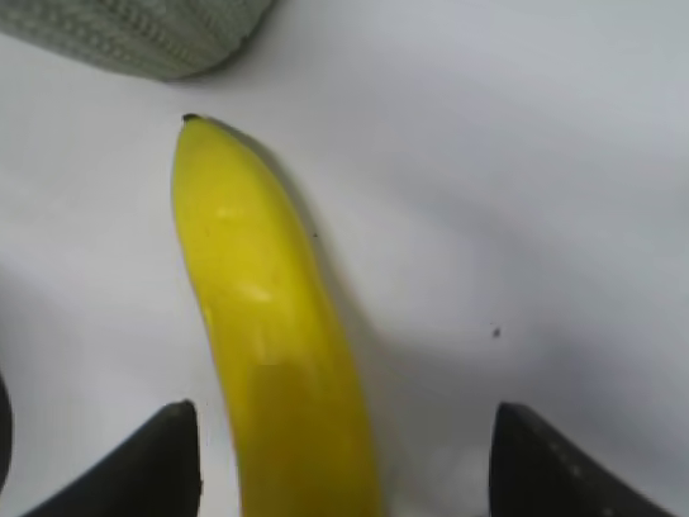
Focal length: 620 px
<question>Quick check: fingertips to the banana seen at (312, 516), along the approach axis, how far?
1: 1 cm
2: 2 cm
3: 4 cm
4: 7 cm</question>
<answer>2</answer>
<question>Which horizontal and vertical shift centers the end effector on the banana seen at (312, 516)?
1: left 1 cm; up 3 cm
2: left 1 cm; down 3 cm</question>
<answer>2</answer>
